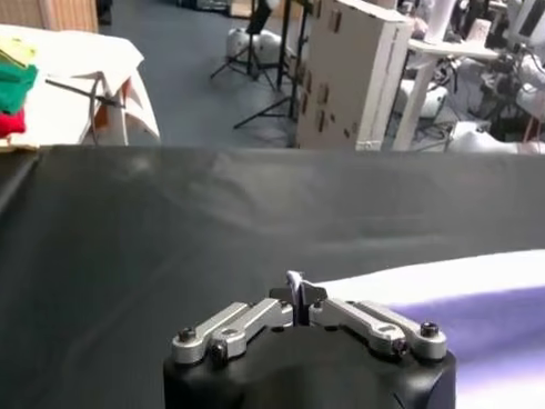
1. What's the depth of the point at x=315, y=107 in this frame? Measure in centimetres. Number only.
176.8
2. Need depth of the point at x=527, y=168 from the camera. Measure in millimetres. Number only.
578
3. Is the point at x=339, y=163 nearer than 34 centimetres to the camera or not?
Nope.
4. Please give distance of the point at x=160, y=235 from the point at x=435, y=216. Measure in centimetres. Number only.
32.2
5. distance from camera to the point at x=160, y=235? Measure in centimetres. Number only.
36.6
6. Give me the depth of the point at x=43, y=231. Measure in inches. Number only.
13.9
